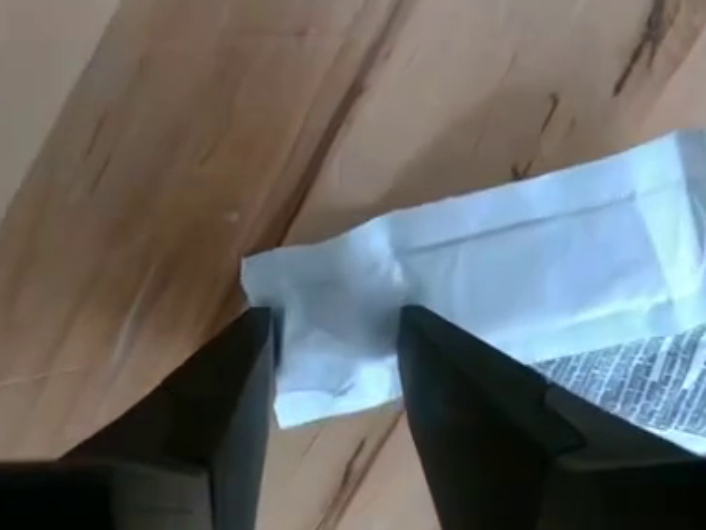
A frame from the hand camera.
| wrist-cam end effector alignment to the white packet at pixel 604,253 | 4.4 centimeters to the right; 1.6 centimeters up |
